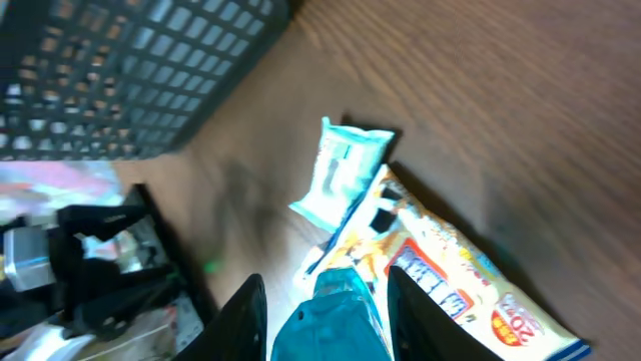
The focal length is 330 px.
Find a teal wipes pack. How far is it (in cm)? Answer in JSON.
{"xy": [353, 146], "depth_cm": 34.6}
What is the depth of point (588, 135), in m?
0.267
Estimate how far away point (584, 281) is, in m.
0.262
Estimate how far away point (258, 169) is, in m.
0.455
